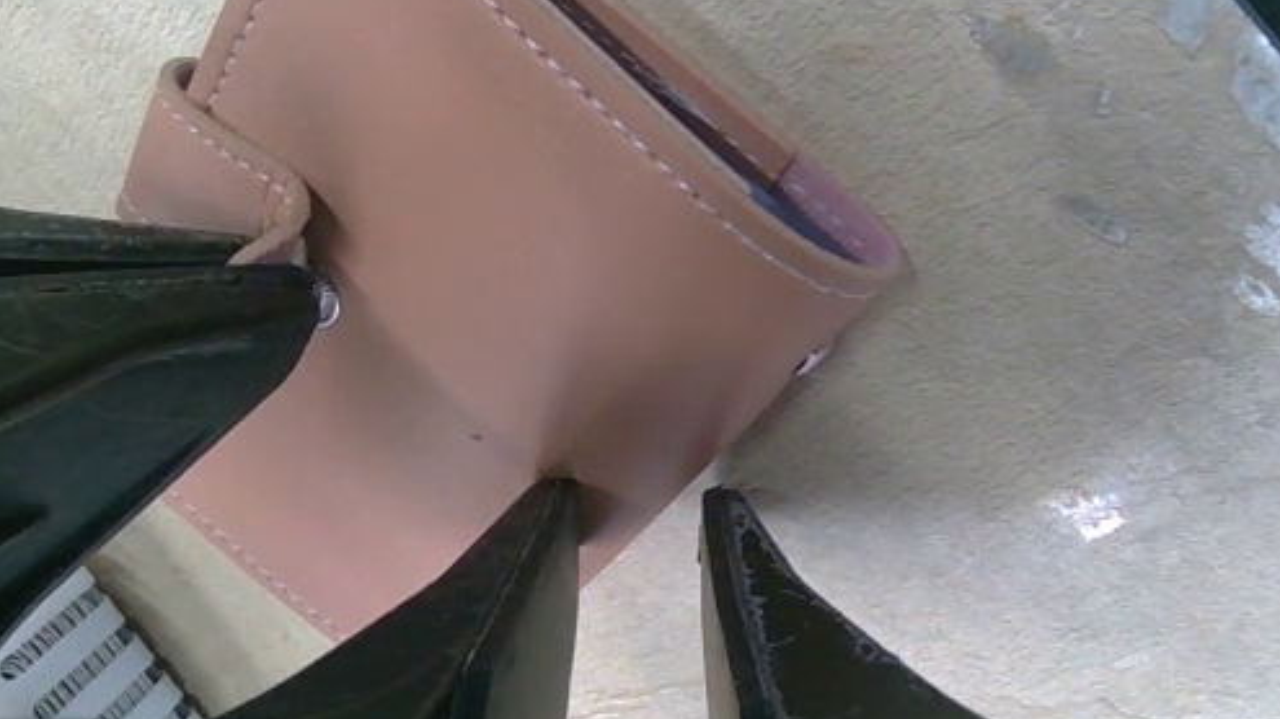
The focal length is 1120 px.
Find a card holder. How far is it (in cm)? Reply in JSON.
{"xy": [433, 122], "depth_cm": 12.3}
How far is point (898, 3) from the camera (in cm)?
11.7
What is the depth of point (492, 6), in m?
0.114
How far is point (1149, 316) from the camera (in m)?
0.123
